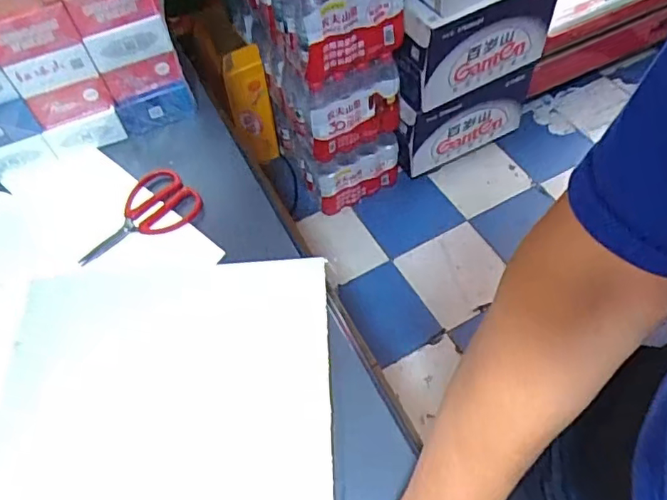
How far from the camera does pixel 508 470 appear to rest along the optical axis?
1.097 ft

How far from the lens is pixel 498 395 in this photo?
0.32 meters

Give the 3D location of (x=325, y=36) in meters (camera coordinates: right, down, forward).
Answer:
(-0.017, -0.451, 1.185)

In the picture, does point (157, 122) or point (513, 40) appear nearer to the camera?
point (157, 122)

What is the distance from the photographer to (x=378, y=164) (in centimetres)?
154.8

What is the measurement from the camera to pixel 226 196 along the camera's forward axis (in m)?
0.69

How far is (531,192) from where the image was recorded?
5.100 feet

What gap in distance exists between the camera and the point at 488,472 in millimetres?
338

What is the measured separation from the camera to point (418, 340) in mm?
1355

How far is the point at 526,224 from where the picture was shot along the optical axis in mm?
1539

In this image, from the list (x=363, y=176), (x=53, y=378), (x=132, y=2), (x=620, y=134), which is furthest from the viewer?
(x=363, y=176)

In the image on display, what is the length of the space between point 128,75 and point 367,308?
88.0 centimetres

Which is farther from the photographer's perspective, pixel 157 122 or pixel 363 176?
pixel 363 176

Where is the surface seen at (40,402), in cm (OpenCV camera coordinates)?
(-27.9, 14.5, 53.3)

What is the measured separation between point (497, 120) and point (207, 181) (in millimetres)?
1060

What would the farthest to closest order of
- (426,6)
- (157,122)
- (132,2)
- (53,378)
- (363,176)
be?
(363,176) > (426,6) > (157,122) > (132,2) > (53,378)

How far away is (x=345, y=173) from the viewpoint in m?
1.50

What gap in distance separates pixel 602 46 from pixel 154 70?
1.44 m

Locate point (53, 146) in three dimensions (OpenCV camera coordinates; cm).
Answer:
(-35.0, -13.0, 70.3)

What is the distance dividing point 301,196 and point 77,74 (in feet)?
3.10

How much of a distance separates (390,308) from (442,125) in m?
0.49

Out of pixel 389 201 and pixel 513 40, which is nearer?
pixel 513 40

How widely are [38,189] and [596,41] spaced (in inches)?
61.34
